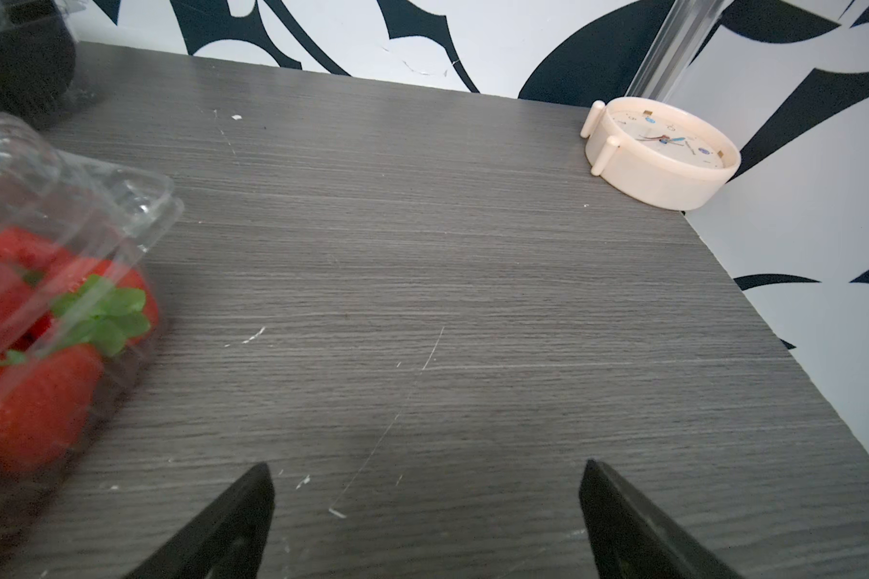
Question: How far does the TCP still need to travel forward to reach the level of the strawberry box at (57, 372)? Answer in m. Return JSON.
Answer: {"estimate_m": 0.020}

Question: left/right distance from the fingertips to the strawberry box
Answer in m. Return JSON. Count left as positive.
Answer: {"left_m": 0.125}

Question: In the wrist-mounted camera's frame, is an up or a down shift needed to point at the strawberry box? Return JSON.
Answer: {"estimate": "up"}

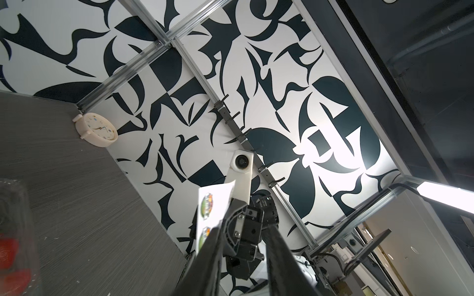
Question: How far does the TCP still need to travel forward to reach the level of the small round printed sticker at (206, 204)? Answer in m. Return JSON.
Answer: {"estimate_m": 0.046}

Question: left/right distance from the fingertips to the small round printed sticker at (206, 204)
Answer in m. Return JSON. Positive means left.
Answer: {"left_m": 0.031}

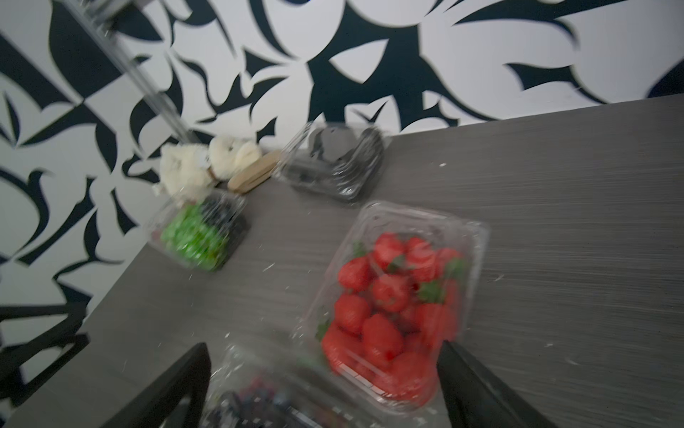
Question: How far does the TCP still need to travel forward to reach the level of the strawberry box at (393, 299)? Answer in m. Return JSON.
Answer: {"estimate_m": 0.128}

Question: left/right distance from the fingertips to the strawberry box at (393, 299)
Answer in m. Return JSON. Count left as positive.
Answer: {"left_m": -0.065}

